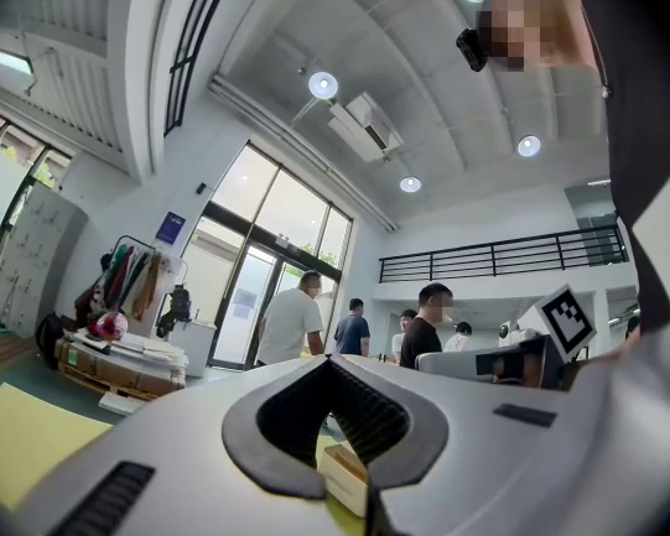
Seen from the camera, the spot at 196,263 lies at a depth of 2.64 meters.
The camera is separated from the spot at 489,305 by 3.68 meters.
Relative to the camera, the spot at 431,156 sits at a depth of 4.29 meters.
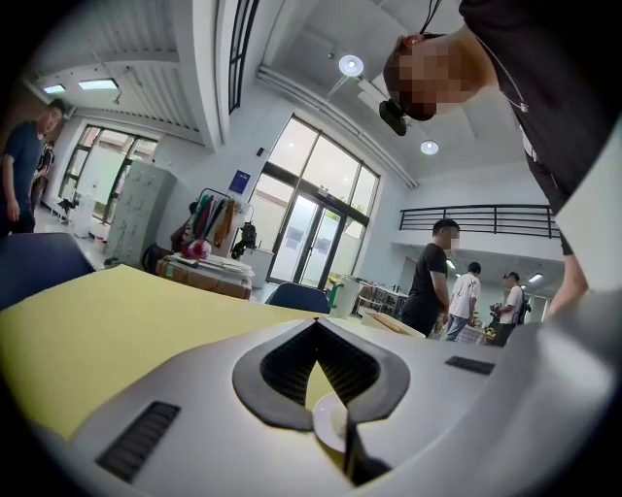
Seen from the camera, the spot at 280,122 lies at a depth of 2.86 meters.
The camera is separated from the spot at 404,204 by 4.75 meters.
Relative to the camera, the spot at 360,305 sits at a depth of 3.36 meters.
